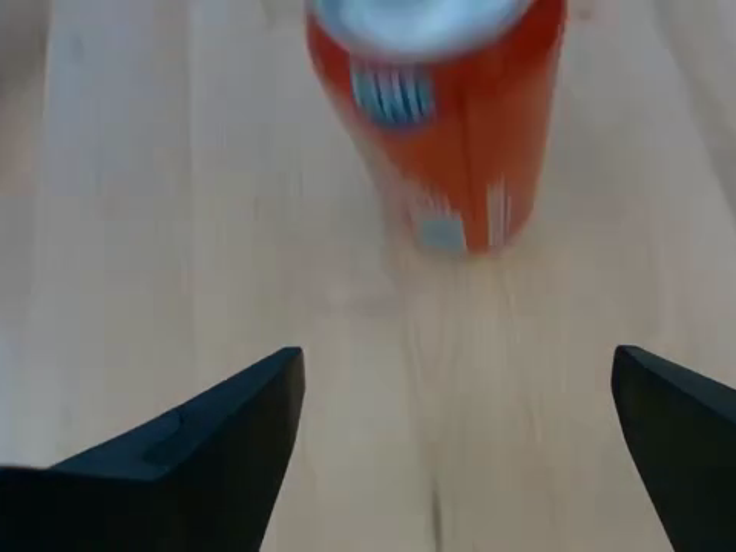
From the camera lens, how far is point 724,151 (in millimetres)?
197

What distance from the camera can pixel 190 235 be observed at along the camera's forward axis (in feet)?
0.820

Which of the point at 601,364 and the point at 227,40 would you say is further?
the point at 227,40

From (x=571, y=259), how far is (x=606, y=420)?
6.5cm

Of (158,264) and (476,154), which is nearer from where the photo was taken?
(476,154)

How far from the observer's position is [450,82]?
10.8 cm

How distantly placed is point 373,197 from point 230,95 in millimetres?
102

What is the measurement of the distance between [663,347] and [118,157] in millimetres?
279

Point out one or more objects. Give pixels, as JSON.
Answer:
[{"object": "can", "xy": [437, 108]}]

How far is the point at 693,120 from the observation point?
20.3 centimetres

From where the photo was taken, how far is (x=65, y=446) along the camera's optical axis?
0.236 m

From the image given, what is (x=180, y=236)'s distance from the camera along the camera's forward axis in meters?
0.251

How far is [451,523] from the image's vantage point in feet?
0.611

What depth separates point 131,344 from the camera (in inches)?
9.52

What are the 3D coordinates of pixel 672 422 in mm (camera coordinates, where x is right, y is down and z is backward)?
(51, 25, -79)

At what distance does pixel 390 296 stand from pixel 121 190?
0.157m

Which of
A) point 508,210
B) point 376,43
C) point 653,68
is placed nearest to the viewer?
point 376,43

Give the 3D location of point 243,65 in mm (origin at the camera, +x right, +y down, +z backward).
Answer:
(-66, -113, -271)
